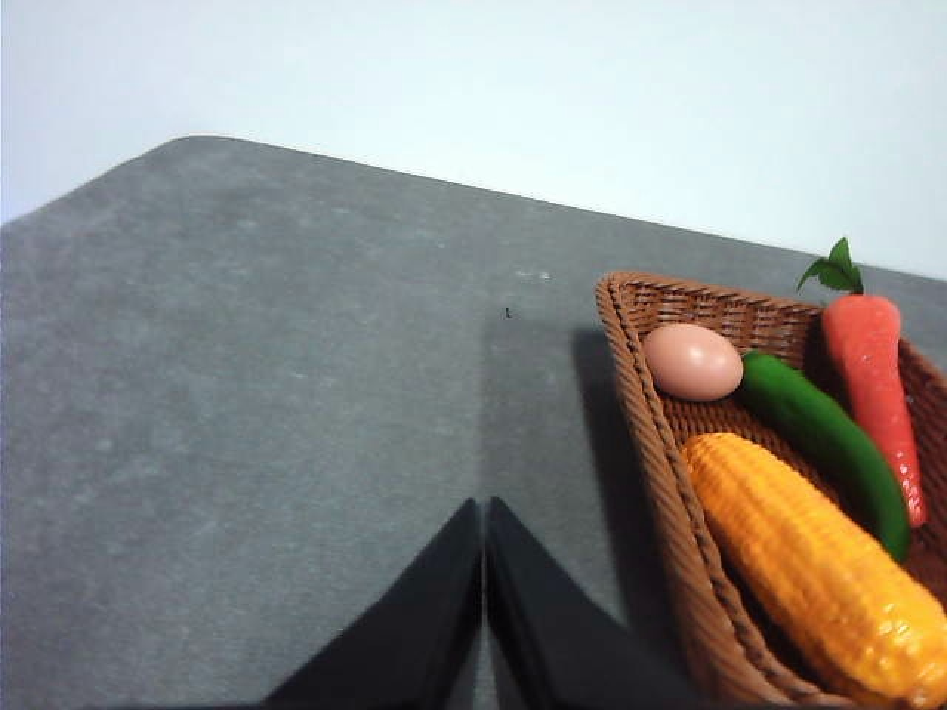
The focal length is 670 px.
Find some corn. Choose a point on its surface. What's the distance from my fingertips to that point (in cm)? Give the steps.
Where the fingertips would meet: pixel (489, 517), depth: about 12.3 cm
Corn: pixel (821, 561), depth: about 24.1 cm
Forward = object depth - fingertip depth = 24.1 - 12.3 = 11.8 cm
Right of the fingertips: about 11.9 cm
Down from the fingertips: about 4.4 cm
Distance = sqrt(forward^2 + right^2 + down^2) = sqrt(11.8^2 + 11.9^2 + 4.4^2) = 17.3 cm
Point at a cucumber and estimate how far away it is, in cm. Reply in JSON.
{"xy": [821, 435], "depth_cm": 35.8}
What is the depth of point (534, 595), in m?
0.086
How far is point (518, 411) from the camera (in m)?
0.382
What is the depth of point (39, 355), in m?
0.344
